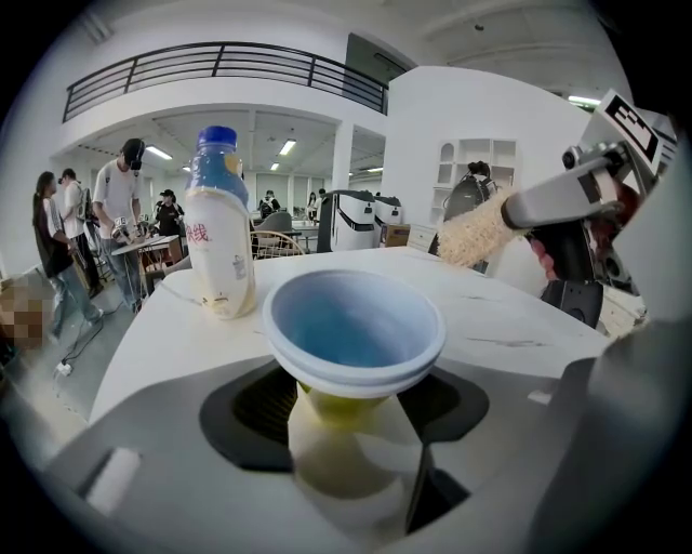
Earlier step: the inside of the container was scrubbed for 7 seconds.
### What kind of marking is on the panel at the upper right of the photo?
It has a blocky black and white pattern, like a printed marker tag.

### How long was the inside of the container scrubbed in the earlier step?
It was scrubbed for 7 seconds.

### what is distance of pixel (327,165) to the camera
Roughly 4.816m.

### How far away does the brush at (476,229) sit from the point where this was shot?
About 0.101m.

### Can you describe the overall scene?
A gripper at the bottom holds a round, open container over a white table, with a bottle standing nearby. At the right, another mechanical arm holds a rough, bristly object. Behind them is a large white indoor space with several people and a railed balcony.

### Report the depth value at pixel (237,355).
Approximately 0.119m.

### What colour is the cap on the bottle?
The cap on the bottle is blue.

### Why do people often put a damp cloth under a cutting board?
It keeps the board from sliding around while they chop.

### Measure the brush at (476,229) to pixel (237,355), straight line.
About 0.221m.

